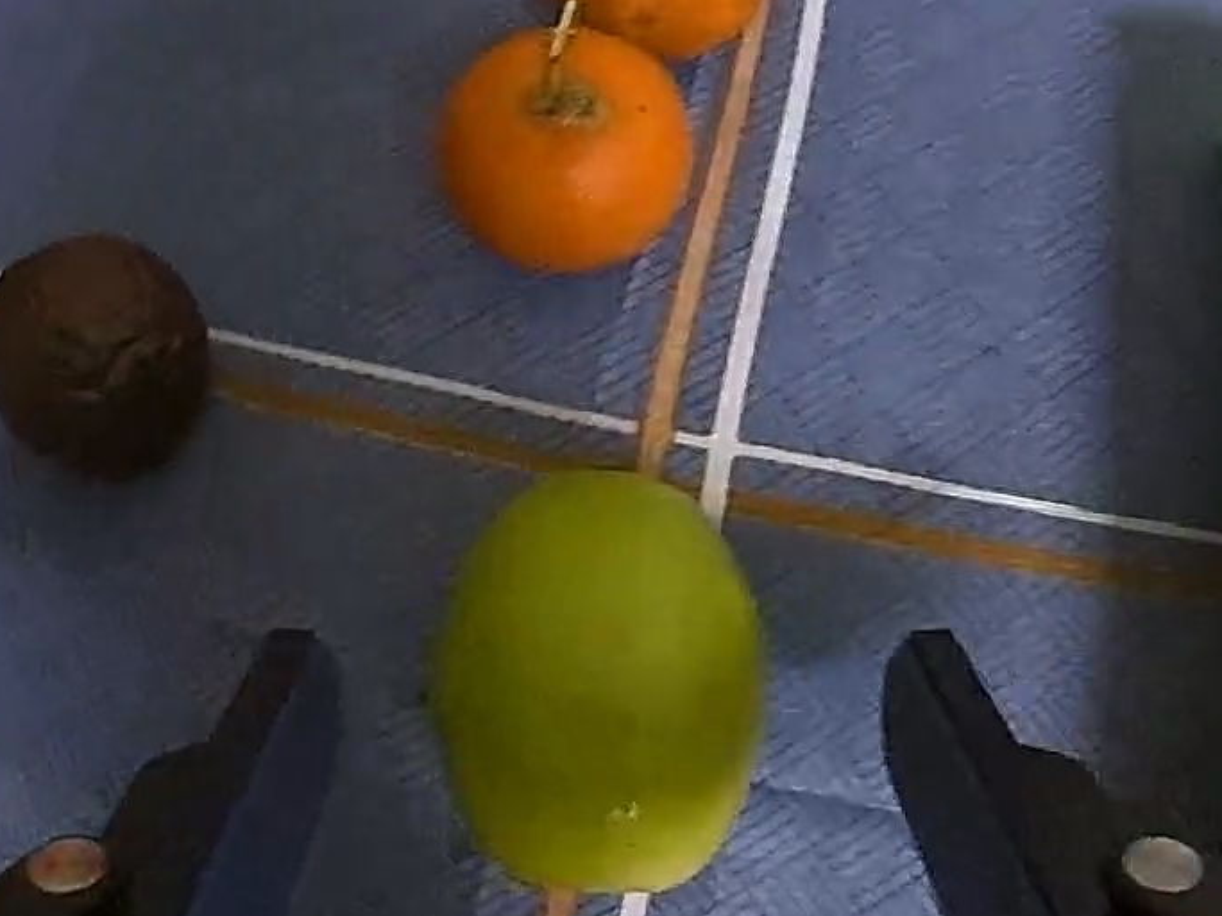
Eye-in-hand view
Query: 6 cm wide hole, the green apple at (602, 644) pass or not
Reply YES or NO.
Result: YES
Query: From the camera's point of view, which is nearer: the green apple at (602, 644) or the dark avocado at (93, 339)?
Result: the green apple
